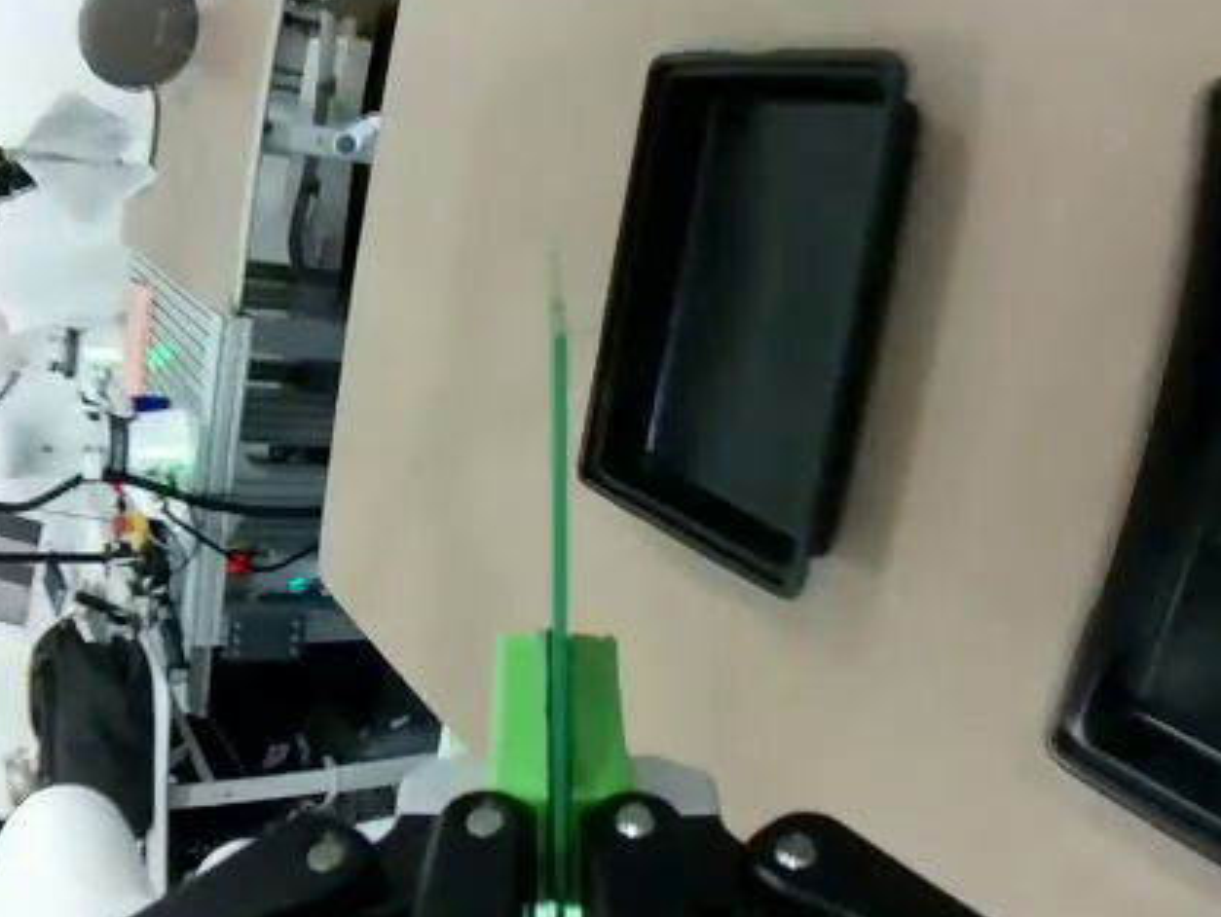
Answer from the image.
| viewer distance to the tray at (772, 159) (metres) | 0.40 |
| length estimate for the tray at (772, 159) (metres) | 0.19 |
